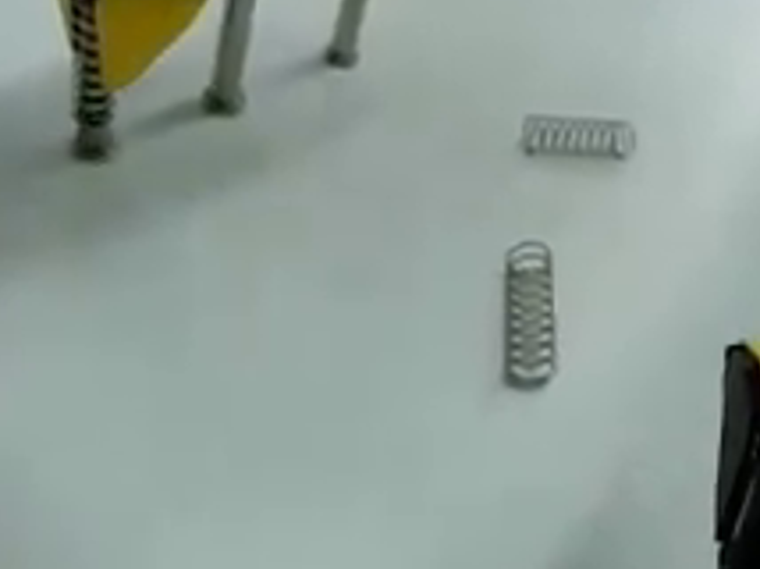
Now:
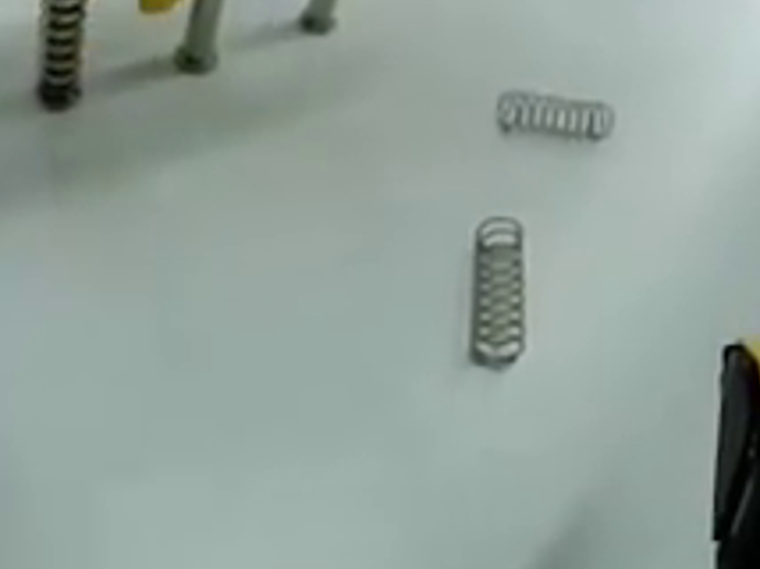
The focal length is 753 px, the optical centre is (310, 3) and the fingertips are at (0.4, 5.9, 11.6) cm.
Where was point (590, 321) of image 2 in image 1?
[619, 339]
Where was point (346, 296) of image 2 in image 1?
[379, 328]
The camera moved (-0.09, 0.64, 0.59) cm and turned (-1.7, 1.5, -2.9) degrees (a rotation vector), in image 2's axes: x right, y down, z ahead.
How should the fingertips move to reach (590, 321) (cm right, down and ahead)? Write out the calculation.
In image 1: (619, 339)
Lens distortion: too large to triangulate
Estimated depth ≈ 21.5 cm
Right of the camera ≈ 9.0 cm
Down from the camera ≈ 10.2 cm
From the fingertips = (right, down, depth) - fingertips = (9.0, 10.2, 21.5) - (0.4, 5.9, 11.6) = (8.6, 4.3, 9.9) cm
Is that point where the fingertips would close? no
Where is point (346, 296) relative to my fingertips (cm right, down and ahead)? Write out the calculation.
In image 1: (379, 328)
Lens distortion: too large to triangulate
Estimated depth ≈ 20.6 cm
Right of the camera ≈ 1.0 cm
Down from the camera ≈ 8.5 cm
From the fingertips = (right, down, depth) - fingertips = (1.0, 8.5, 20.6) - (0.4, 5.9, 11.6) = (0.6, 2.6, 9.0) cm
Is that point where the fingertips would close? no
